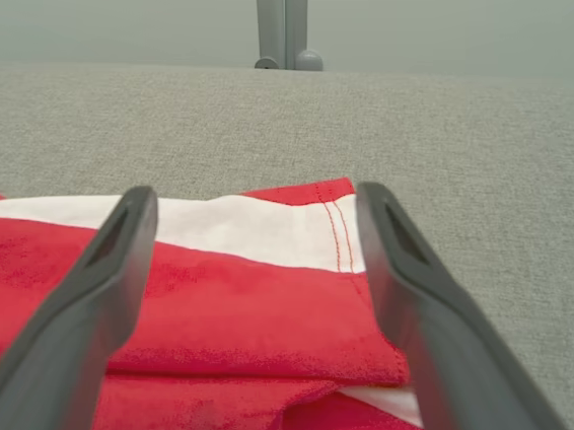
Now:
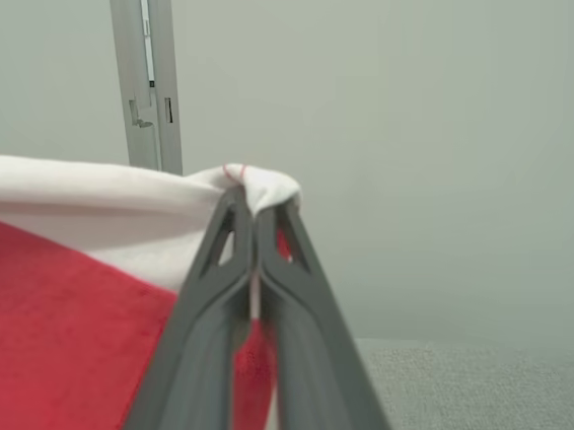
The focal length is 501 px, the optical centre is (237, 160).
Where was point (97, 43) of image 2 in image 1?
out of view
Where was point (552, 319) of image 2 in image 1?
out of view
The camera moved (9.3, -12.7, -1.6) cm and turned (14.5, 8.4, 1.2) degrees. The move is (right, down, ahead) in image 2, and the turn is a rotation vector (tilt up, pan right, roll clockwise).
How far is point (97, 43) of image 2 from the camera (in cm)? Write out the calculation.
Match in image 1: out of view, so can't triangulate
Depth ≈ 64.4 cm
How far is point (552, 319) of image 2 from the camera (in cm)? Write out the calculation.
Match in image 1: out of view, so can't triangulate
Depth ≈ 75.0 cm
